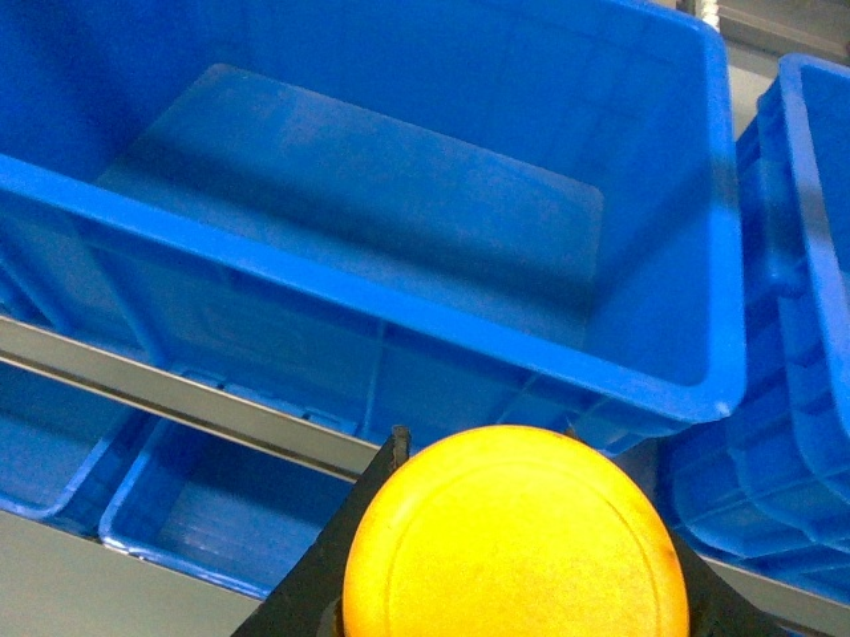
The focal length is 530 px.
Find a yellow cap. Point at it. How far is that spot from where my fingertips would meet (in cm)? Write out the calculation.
Where the fingertips would meet: pixel (481, 453), depth ≈ 10.1 cm
Yellow cap: pixel (511, 531), depth ≈ 6.4 cm
Ahead = object depth − fingertip depth = 6.4 − 10.1 = -3.7 cm
Right of the fingertips ≈ 0.0 cm
Down from the fingertips ≈ 0.1 cm
Straight-line distance = √(ahead² + right² + down²) = √((-3.7)² + 0.0² + 0.1²) = 3.7 cm
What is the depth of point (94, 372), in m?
0.336
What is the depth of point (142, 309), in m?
0.275
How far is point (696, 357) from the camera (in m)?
0.230
